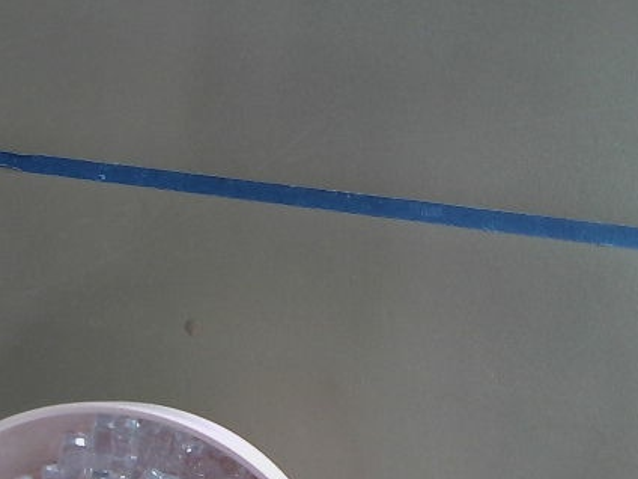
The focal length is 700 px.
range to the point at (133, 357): 35.4 centimeters.
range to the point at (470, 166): 34.4 centimeters.
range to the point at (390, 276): 34.6 centimeters.
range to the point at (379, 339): 34.6 centimeters.
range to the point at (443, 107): 34.5 centimeters.
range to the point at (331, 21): 34.9 centimeters.
